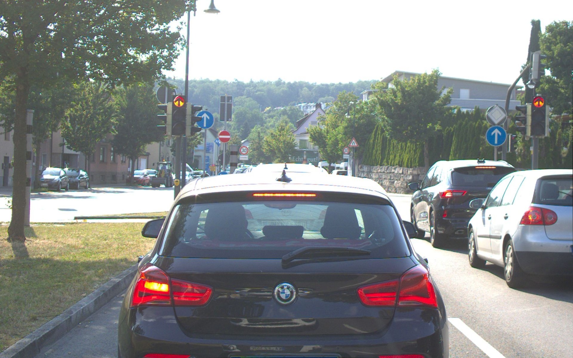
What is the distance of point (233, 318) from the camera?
16.1 feet

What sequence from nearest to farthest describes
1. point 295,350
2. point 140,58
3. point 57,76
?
1. point 295,350
2. point 57,76
3. point 140,58

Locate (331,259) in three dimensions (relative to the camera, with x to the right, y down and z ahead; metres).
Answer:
(0.23, 0.40, 4.90)

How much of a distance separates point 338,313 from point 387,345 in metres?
0.28

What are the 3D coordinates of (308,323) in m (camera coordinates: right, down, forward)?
(0.11, 0.70, 4.85)

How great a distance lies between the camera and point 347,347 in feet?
15.8

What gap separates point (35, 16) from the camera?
15.0m

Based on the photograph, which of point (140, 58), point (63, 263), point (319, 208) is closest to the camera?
point (319, 208)

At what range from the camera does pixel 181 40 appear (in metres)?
16.9

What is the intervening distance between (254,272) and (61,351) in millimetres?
3671

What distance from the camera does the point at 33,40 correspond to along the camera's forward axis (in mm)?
17321

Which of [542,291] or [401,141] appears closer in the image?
[542,291]

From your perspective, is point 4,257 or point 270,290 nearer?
point 270,290

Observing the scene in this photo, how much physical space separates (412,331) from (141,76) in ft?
41.7

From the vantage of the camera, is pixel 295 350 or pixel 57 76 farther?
pixel 57 76

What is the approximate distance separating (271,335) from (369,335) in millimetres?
472

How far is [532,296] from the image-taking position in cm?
1190

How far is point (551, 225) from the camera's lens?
12020 mm

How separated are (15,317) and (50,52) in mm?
10548

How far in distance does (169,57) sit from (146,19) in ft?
5.25

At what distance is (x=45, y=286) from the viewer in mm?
11476

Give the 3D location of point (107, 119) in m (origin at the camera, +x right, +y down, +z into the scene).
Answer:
(-13.30, -4.18, 76.93)

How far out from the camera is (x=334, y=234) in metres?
5.28
